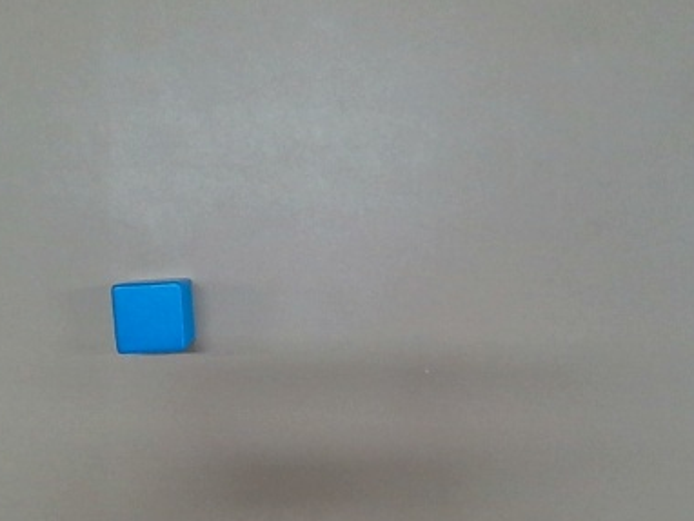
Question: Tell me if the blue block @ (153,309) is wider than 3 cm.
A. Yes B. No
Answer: A.

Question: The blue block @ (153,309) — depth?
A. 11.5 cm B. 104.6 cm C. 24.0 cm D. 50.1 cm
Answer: D.

